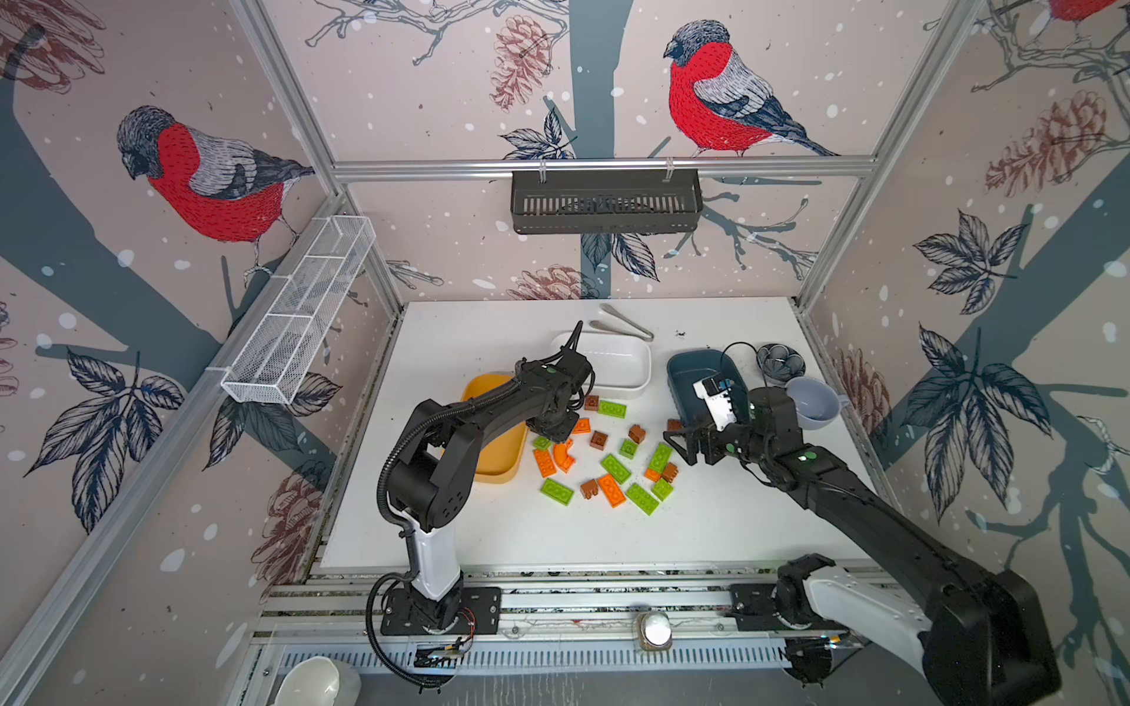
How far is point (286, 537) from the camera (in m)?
0.82
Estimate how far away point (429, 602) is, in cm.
62.4
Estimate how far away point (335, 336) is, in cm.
101.1
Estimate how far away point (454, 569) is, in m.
0.64
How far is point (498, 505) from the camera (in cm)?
87.2
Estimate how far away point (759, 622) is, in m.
0.73
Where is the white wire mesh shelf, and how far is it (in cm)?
(297, 308), 80.6 cm
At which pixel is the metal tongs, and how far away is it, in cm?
(618, 322), 121.4 cm
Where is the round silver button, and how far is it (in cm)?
(655, 628), 63.5 cm
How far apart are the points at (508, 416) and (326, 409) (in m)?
0.60
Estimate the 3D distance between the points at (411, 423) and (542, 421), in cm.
32.0
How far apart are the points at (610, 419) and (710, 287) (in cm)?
54.6
